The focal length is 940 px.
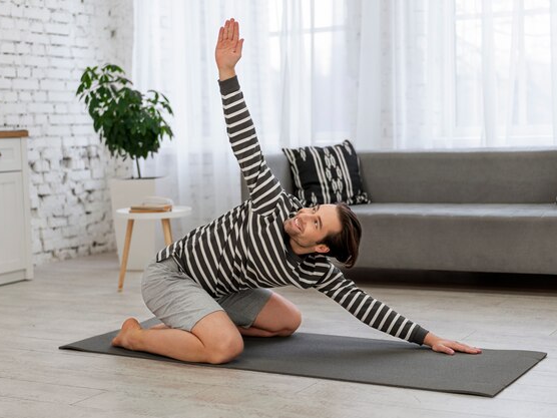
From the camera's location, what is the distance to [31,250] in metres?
5.06

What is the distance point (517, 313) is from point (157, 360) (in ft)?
5.03

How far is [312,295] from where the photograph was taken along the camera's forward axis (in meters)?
4.42

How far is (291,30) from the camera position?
18.4 feet

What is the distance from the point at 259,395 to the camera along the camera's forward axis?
2698 mm

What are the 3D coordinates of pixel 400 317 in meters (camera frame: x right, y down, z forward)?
(0.40, 0.35, 3.05)

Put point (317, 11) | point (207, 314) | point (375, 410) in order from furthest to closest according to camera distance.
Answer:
point (317, 11)
point (207, 314)
point (375, 410)

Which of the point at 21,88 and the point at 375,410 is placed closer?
the point at 375,410

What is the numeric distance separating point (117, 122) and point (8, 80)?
28.1 inches

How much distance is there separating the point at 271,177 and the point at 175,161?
3148 mm

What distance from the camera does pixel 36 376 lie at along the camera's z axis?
3018mm

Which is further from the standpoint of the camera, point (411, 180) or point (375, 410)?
point (411, 180)

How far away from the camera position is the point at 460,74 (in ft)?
17.0

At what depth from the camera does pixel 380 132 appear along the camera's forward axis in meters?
5.40

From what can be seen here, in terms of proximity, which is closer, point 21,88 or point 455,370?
point 455,370

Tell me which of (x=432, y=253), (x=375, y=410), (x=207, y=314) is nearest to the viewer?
(x=375, y=410)

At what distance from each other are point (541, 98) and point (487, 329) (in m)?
1.87

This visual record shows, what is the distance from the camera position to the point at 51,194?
5823 millimetres

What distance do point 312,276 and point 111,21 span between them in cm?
375

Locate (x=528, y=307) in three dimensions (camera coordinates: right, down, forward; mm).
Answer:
(1050, 413, 3924)

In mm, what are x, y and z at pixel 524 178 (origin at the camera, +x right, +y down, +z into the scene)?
(1233, -151, 4682)

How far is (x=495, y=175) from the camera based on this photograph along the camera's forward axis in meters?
4.76

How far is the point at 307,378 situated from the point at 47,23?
144 inches
